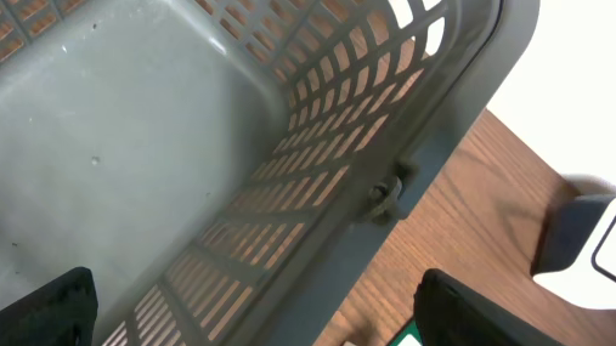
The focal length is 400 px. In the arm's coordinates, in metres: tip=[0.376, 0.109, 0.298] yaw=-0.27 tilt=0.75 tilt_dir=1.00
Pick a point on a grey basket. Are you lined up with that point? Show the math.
Grey basket: at (195, 149)
Going straight down, the gripper lands at: (171, 263)
Offset right in the image: about 0.017 m
Offset up in the image: about 0.107 m
Image right, in the arm's axes = (cos(yaw), sin(yaw)) = (cos(-0.27), sin(-0.27)) = (0.964, -0.267)
Image up, in the arm's axes = (-sin(yaw), cos(yaw)) = (0.267, 0.964)
Move = offset right * image right + offset up * image up = 0.017 * (0.964, -0.267) + 0.107 * (0.267, 0.964) = (0.045, 0.099) m
New position = tip + move = (0.376, 0.109) + (0.045, 0.099) = (0.421, 0.208) m
Distance to move = sqrt(0.045^2 + 0.099^2) = 0.109 m
Lined up (within 0.02 m)? 0.109 >= 0.02, so no
